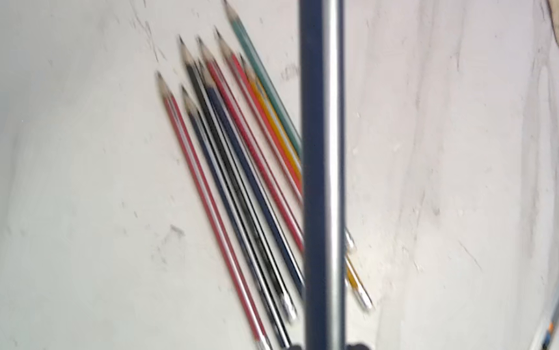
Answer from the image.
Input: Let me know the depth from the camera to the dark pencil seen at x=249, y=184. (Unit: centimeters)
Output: 29.7 cm.
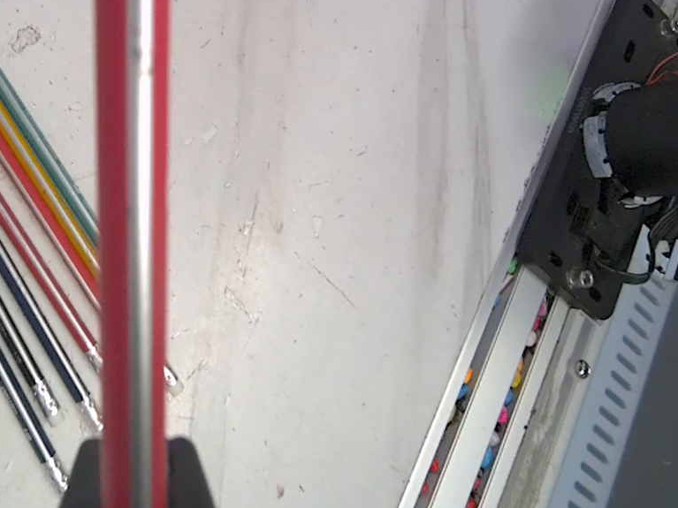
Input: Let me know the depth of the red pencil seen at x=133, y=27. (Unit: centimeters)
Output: 4.5 cm.
